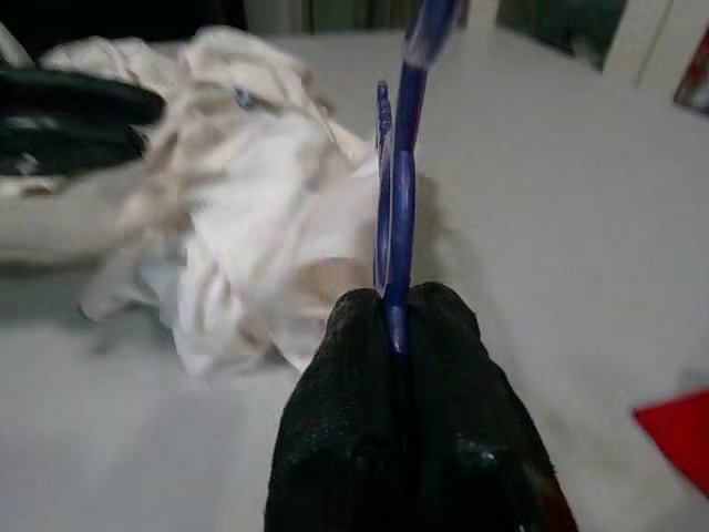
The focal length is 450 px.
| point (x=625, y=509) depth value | 18.0 cm |
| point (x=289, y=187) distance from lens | 22.4 cm |
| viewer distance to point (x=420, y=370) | 7.1 cm |
